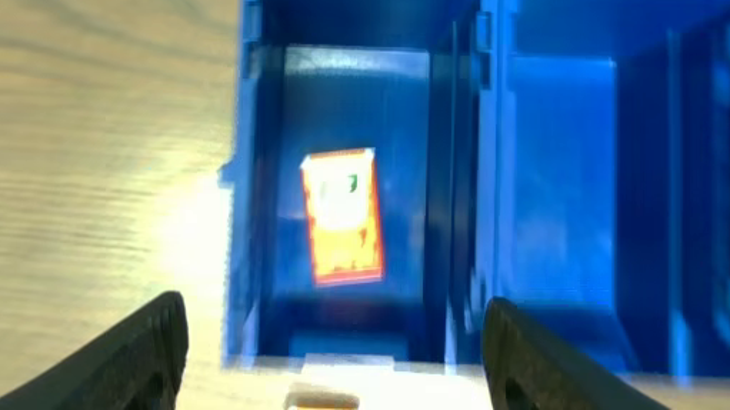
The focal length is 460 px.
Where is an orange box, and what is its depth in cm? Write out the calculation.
Position in the image: (339, 172)
Opposite edges: (336, 152), (348, 282)
Size in the image = √((348 − 336)² + (282 − 152)²) = 131 px
Real size ≈ 5.9 cm
Distance = focal length × real size ÷ size in the image = 460 × 5.9 ÷ 131 = 20.7 cm
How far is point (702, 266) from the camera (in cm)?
19.3
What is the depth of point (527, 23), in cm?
20.3
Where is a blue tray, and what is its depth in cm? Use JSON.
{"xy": [565, 105], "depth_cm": 24.6}
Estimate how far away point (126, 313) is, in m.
0.25
